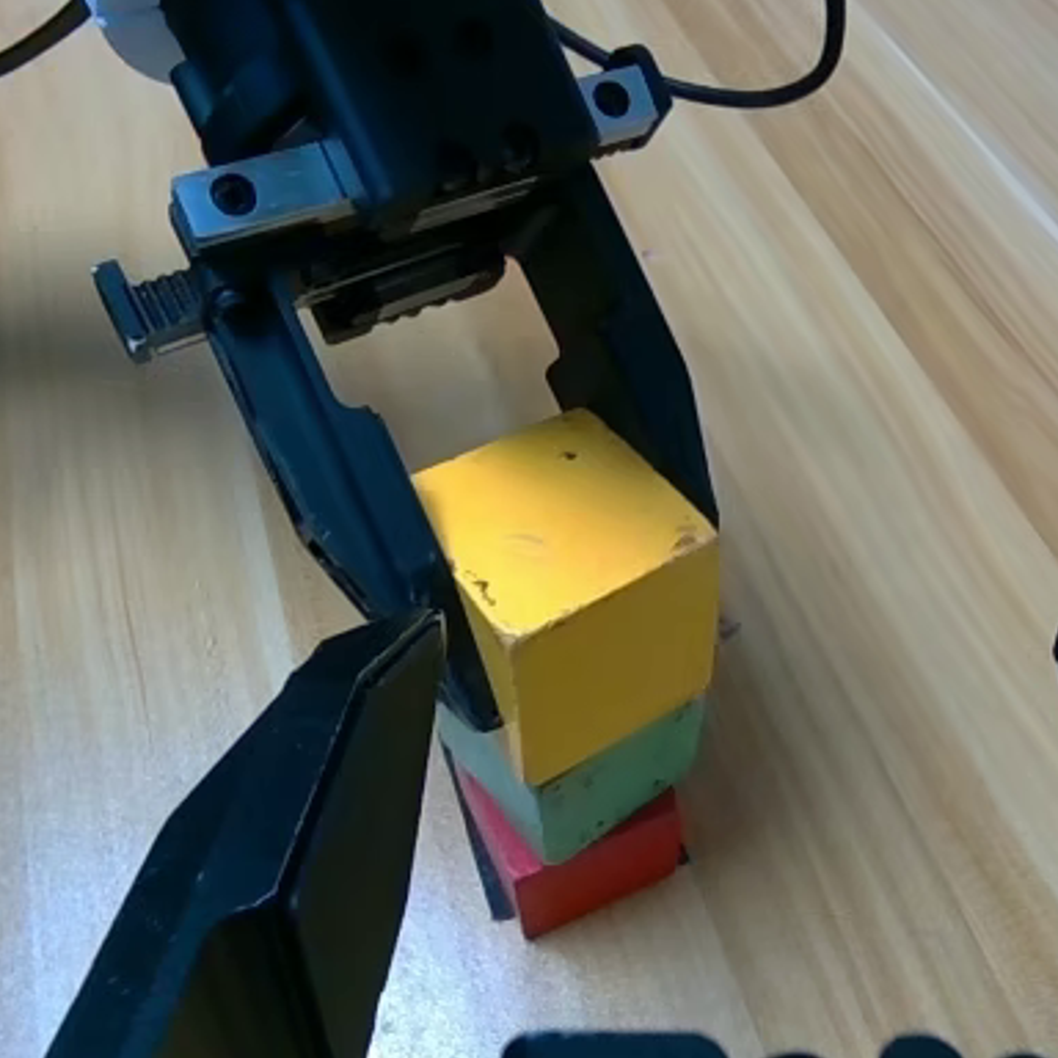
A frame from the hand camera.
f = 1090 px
<question>In OpenGL-style texture coordinates with v = 0 at the bottom of the image, which has the smaller v, the green block at column 560, row 814 or the matte yellow cube at column 579, row 557?</question>
<answer>The green block.</answer>
<question>Does a band rising from the image's bottom edge touch the matte yellow cube at column 579, row 557 before it touches the red block at column 635, row 855?</question>
<answer>No.</answer>
